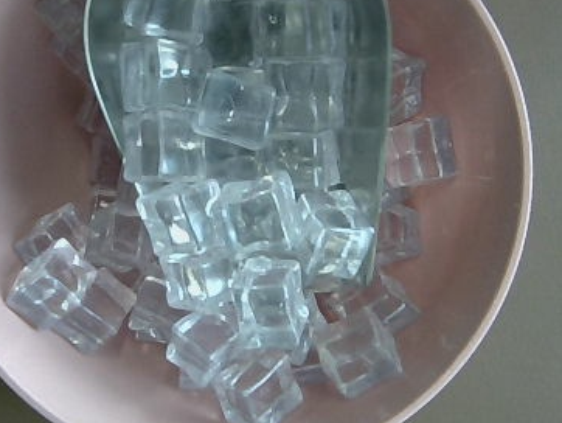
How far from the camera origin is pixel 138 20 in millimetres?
238

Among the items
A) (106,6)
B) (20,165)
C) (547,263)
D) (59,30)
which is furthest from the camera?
(547,263)

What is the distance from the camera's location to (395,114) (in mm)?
287

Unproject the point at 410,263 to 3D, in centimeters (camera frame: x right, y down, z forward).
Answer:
(5.2, 2.1, 29.7)

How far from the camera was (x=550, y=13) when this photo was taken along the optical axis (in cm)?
33.7

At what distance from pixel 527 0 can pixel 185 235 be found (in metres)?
0.199

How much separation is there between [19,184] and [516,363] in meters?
0.238

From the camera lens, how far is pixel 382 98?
0.237 meters

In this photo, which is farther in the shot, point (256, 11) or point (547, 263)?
point (547, 263)

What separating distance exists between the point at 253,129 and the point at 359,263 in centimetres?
5.9

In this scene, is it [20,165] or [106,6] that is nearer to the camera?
[106,6]

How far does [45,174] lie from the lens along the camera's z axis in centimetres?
29.4

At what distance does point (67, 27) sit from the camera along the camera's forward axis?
257 millimetres

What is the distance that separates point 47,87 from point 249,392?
0.473ft

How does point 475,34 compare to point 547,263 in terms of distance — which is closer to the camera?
point 475,34

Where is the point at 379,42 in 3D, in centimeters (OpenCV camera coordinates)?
(3.1, -5.4, 23.0)

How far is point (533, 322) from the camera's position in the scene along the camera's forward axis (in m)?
0.348

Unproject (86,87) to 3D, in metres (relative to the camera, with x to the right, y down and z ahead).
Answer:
(-0.083, -0.053, 0.299)

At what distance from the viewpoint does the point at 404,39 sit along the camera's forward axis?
11.04 inches

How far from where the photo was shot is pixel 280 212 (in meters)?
0.234

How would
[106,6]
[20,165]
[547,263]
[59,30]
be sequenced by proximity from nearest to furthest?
1. [106,6]
2. [59,30]
3. [20,165]
4. [547,263]

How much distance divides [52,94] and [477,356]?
22.6 centimetres

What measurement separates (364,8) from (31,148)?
0.145 m
